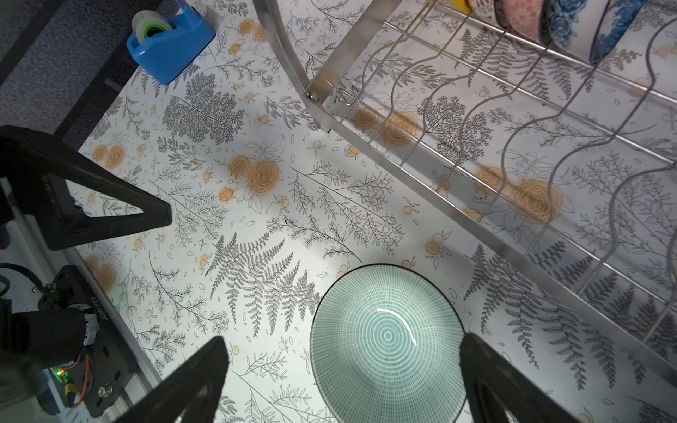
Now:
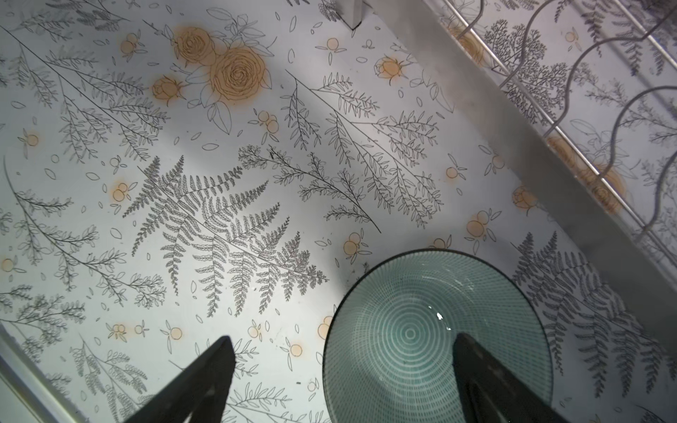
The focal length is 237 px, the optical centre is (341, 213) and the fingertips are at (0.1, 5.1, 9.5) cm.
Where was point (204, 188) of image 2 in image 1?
[248, 250]
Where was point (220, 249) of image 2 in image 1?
[259, 289]
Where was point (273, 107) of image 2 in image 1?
[284, 191]
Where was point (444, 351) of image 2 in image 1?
[415, 348]
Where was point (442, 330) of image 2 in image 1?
[411, 332]
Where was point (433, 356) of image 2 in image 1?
[407, 353]
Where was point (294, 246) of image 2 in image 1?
[304, 280]
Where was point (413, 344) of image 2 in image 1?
[391, 344]
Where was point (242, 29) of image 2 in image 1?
[264, 150]
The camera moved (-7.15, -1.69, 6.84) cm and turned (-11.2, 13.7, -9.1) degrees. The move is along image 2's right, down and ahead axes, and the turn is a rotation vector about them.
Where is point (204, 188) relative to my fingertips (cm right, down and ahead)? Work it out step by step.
Same point in image 1: (248, 250)
Lens distortion: small
With the camera's turn undone = (248, 250) rotated by (11.2, -13.7, 9.1) degrees = (173, 183)
Disparity in x = 173 - 204 = -31 px
Pixels from centre = 173 - 341 = -168 px
Depth = (focal length × move right - pixels from centre × move ahead) / disparity = (237 × (-7.15) - (-168) × 6.84) / (-31) = (-1694.55 - (-1149.12)) / (-31) = -545.43 / (-31) = 17.6 cm
Right of the camera = (x - centre x) × depth / focal length = (204 - 341) × 17.6 / 237 = -10.2 cm
Down from the camera = (y - centre y) × depth / focal length = (188 - 213) × 17.6 / 237 = -1.9 cm
Offset = (right, down, depth) - fingertips = (-10.2, -1.9, 17.6) - (0.1, 5.1, 9.5) = (-10.3, -7.0, 8.1) cm
Between the fingers? no
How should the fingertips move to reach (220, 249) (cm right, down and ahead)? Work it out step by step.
Same point in image 1: (259, 289)
Lens distortion: small
With the camera's turn undone = (259, 289) rotated by (11.2, -13.7, 9.1) degrees = (185, 227)
Disparity in x = 185 - 220 = -35 px
Pixels from centre = 185 - 341 = -156 px
Depth = (focal length × move right - pixels from centre × move ahead) / disparity = (237 × (-7.15) - (-156) × 6.84) / (-35) = (-1694.55 - (-1067.04)) / (-35) = -627.51 / (-35) = 17.9 cm
Right of the camera ≈ -9.2 cm
Down from the camera ≈ 2.5 cm
Offset = (right, down, depth) - fingertips = (-9.2, 2.5, 17.9) - (0.1, 5.1, 9.5) = (-9.3, -2.6, 8.4) cm
Between the fingers? no
